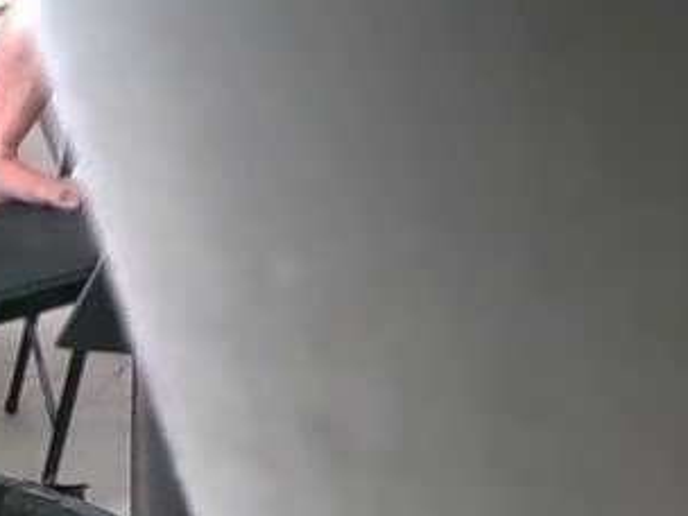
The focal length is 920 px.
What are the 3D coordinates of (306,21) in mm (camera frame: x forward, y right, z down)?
(42, -2, -11)

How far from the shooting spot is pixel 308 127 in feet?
0.145

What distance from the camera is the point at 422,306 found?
4.6 centimetres

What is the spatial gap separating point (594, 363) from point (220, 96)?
22mm

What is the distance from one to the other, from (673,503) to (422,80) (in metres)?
0.026

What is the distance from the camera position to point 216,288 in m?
0.051

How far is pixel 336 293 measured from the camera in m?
0.047

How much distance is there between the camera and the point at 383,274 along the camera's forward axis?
4.6 centimetres

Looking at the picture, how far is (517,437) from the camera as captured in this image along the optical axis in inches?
1.88

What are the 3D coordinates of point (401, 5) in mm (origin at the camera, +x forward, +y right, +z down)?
(41, 3, -11)

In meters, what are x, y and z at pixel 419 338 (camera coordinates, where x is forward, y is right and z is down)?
(0.047, 0.004, 0.004)

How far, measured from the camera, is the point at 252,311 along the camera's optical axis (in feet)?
0.164

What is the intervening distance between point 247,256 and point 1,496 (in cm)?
16.9

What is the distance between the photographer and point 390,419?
4.9 cm

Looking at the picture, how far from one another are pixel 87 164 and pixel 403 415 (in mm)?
23

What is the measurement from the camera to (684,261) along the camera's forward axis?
0.139 ft
